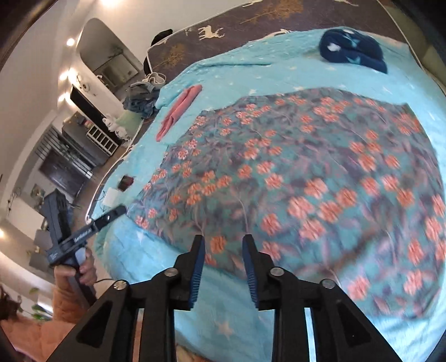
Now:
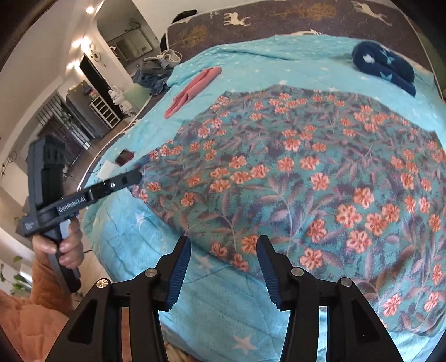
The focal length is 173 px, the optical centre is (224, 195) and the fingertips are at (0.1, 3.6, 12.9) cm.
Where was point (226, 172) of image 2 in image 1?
[199, 187]
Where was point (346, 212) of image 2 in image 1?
[298, 204]
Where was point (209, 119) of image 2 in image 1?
[187, 141]
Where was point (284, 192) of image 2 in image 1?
[241, 196]
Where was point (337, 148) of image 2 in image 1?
[291, 148]
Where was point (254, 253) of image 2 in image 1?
[220, 251]
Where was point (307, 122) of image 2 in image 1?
[268, 128]
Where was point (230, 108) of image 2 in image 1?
[205, 128]
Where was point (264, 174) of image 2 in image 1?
[227, 183]
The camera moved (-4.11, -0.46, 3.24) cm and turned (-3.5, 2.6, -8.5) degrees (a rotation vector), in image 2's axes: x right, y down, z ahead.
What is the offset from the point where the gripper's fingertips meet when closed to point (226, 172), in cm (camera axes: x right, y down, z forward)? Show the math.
Same point in image 1: (199, 187)
Lens distortion: small
Corrected for the turn = (199, 187) rotated by (3.5, -2.6, 8.5) degrees = (193, 172)
Disparity in x = 193 − 226 = -33 px
Pixels from centre = 193 − 224 = -31 px
Depth = (focal length × move right − pixels from centre × move ahead) / disparity = (173 × (-4.11) − (-31) × 3.24) / (-33) = (-711.03 − (-100.44)) / (-33) = -610.59 / (-33) = 18.5 cm
Right of the camera = (x − centre x) × depth / focal length = (226 − 224) × 18.5 / 173 = 0.2 cm
Down from the camera = (y − centre y) × depth / focal length = (172 − 195) × 18.5 / 173 = -2.5 cm
From the fingertips = (right, down, depth) − fingertips = (0.2, -2.5, 18.5) − (0.1, 3.6, 12.9) = (0.1, -6.1, 5.6) cm
Between the fingers? no
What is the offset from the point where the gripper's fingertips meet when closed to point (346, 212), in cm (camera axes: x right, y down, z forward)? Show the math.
Same point in image 1: (298, 204)
Lens distortion: too large to triangulate
Depth ≈ 11.0 cm
Right of the camera ≈ 9.6 cm
Down from the camera ≈ 1.3 cm
From the fingertips = (right, down, depth) − fingertips = (9.6, 1.3, 11.0) − (0.1, 3.6, 12.9) = (9.5, -2.3, -1.9) cm
Between the fingers? no
